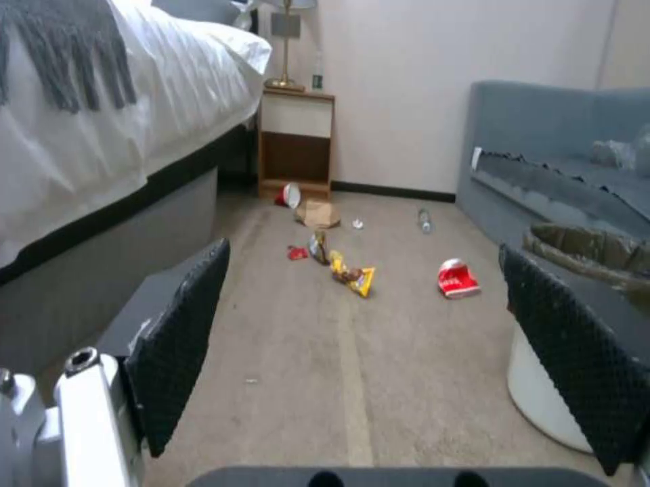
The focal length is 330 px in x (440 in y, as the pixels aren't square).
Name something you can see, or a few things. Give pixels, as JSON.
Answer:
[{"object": "trash can", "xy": [542, 386]}]

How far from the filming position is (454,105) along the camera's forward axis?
1.879m

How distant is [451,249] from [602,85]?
128.1 centimetres

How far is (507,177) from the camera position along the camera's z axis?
135.3 centimetres

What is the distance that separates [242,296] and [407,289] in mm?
498

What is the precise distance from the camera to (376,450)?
537 mm

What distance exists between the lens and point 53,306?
568mm

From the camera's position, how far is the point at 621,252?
0.642 metres

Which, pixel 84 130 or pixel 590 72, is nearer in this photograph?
pixel 84 130

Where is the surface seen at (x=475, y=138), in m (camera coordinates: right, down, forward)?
(0.823, -0.440, 1.792)

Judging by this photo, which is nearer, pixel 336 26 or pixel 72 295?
pixel 72 295

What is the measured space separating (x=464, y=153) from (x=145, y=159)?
67.06 inches

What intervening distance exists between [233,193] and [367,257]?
83.5 cm

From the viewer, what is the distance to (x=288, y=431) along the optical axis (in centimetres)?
52.9

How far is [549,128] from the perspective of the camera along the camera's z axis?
173.8cm

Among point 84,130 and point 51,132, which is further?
point 84,130

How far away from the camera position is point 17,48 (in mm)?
394

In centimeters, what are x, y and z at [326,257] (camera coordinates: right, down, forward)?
(0.9, 2.8, 116.5)
